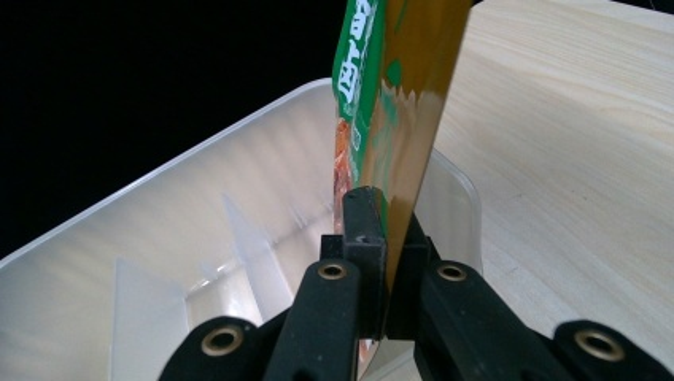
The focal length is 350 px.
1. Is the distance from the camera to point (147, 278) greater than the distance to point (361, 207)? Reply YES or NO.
YES.
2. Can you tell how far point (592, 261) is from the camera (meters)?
0.180
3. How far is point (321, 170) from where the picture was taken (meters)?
0.240
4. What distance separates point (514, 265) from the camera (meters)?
0.192
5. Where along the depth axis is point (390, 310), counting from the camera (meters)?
0.080
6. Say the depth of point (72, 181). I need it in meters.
0.678
